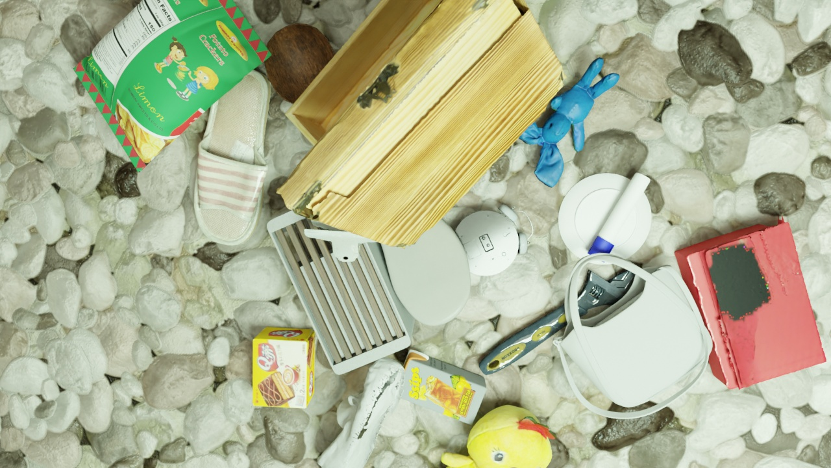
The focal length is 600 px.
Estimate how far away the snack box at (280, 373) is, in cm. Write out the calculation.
Edge pixels: (283, 327), (283, 407)
True size ≈ 12.0 cm
Size in pixels = 407 - 327 = 80 px
Depth = focal length · true size / size in pixels = 600 · 12.0 / 80 = 90.0 cm
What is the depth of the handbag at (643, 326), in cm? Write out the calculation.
Edge pixels: (616, 255), (617, 419)
True size ≈ 23.1 cm
Size in pixels = √((617 - 616)² + (419 - 255)²) = 164 px
Depth = focal length · true size / size in pixels = 600 · 23.1 / 164 = 84.5 cm
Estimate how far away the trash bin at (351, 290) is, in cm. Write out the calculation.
Edge pixels: (290, 211), (361, 366)
True size ≈ 24.3 cm
Size in pixels = √((361 - 290)² + (366 - 211)²) = 170 px
Depth = focal length · true size / size in pixels = 600 · 24.3 / 170 = 85.8 cm
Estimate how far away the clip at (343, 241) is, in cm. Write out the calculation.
Edge pixels: (303, 231), (374, 242)
True size ≈ 9.3 cm
Size in pixels = √((374 - 303)² + (242 - 231)²) = 72 px
Depth = focal length · true size / size in pixels = 600 · 9.3 / 72 = 77.5 cm
